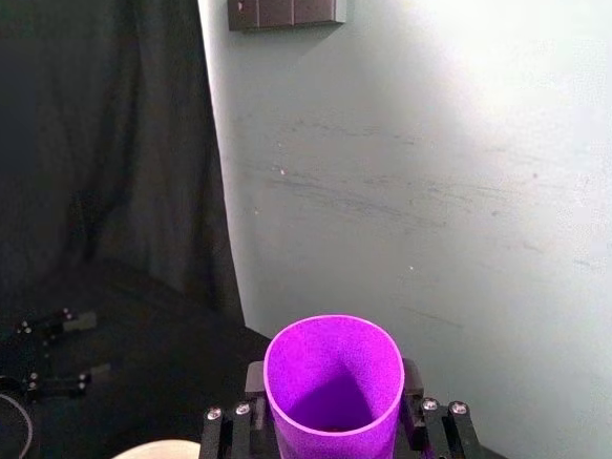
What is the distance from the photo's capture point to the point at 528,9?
559 millimetres

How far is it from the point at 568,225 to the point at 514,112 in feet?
0.60

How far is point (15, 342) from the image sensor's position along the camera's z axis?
42.3 centimetres

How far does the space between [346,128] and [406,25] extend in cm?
20.4

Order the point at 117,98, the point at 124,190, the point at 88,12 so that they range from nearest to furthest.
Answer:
the point at 88,12
the point at 117,98
the point at 124,190

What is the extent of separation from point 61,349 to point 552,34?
833 millimetres

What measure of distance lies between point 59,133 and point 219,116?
34.7cm

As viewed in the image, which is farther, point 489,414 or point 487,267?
point 489,414

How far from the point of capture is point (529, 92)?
58.7 cm

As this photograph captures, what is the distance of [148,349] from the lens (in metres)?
0.62

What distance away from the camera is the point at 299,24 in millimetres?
758

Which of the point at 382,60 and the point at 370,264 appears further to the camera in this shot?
the point at 370,264

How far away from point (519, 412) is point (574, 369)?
13.9 cm

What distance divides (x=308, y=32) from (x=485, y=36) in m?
0.33

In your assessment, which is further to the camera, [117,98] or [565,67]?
[117,98]

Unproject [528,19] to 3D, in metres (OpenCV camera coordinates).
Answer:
(0.307, -0.290, 0.562)

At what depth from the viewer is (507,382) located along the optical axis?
0.74 m

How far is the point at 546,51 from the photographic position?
0.56 metres

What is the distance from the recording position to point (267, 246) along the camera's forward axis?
39.87 inches

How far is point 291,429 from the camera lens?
0.440 feet

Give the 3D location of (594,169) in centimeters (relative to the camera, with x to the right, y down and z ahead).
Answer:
(39.8, -8.3, 56.6)

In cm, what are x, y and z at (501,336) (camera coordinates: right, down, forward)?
(33.8, 18.6, 71.6)

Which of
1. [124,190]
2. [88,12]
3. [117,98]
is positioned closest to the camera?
[88,12]
